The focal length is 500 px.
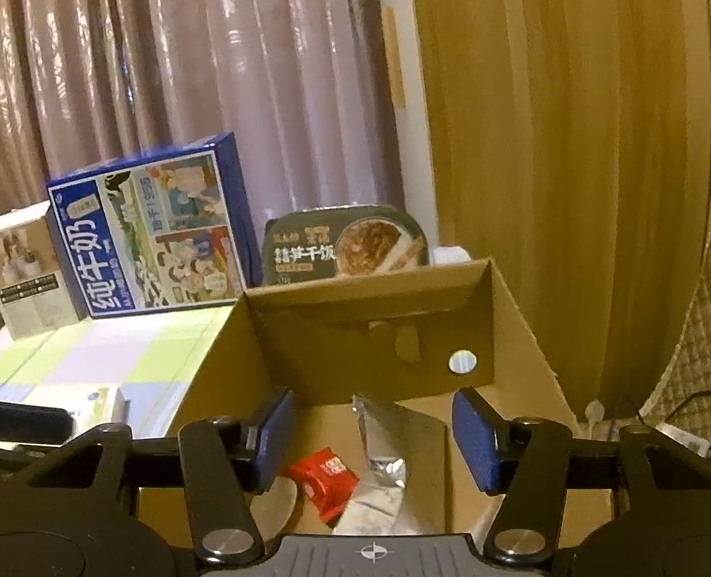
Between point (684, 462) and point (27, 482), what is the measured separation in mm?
111

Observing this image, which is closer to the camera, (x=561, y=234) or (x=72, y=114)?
(x=561, y=234)

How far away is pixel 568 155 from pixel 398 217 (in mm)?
319

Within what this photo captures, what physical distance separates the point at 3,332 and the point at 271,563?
0.89 meters

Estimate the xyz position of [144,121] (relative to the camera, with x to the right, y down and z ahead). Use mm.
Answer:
(-674, -525, 1422)

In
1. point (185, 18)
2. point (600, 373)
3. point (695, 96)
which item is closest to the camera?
point (695, 96)

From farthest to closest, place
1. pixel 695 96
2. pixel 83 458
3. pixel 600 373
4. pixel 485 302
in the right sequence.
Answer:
1. pixel 600 373
2. pixel 695 96
3. pixel 485 302
4. pixel 83 458

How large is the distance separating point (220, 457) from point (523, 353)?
0.26 m

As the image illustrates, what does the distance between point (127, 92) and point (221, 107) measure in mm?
323

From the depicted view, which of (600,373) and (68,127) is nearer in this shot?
(600,373)

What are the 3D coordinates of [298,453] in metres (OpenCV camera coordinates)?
(-0.049, 0.142, 0.411)

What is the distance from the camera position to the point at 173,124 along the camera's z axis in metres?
1.45

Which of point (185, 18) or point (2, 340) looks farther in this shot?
point (185, 18)

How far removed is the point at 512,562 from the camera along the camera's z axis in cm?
5.4

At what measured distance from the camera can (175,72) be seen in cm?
139.4

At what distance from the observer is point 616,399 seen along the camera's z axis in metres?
0.88

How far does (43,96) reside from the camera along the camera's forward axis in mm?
1390

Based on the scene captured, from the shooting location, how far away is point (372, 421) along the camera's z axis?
346 millimetres

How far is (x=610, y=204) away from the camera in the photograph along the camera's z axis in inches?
28.44

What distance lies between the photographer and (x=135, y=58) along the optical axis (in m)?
1.35

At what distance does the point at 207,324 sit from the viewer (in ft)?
2.13

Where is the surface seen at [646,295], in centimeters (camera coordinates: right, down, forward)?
(52.8, 1.5, 79.5)

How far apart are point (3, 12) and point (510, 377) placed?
1935mm
